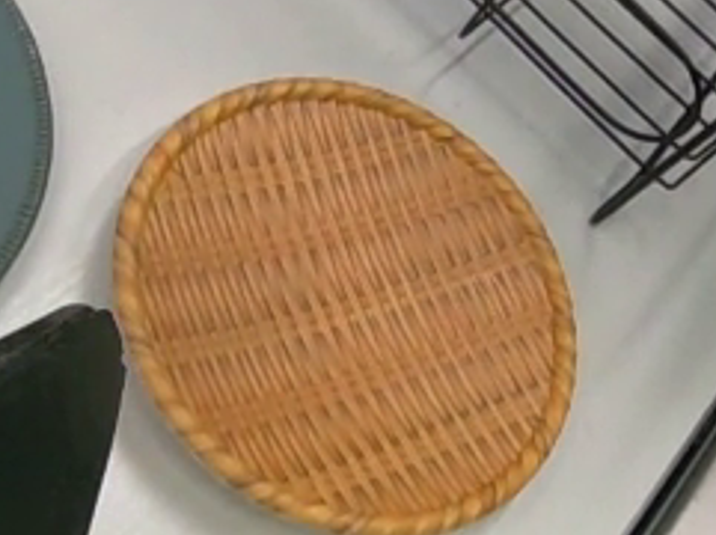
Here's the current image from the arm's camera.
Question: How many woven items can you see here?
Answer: There is one woven item.

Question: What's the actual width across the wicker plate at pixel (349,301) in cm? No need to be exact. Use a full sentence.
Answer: The true width of the wicker plate at pixel (349,301) is 18 cm.

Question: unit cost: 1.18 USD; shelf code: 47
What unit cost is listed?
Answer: 1.18 USD

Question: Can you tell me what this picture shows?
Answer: A round, tan wicker plate lies on a light surface, with part of a blue-green round dish, a black wire rack and a dark gripper finger around the edges.

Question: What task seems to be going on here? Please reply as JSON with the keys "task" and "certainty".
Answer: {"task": "possibly reaching for or placing the round wicker plate", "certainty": "low"}

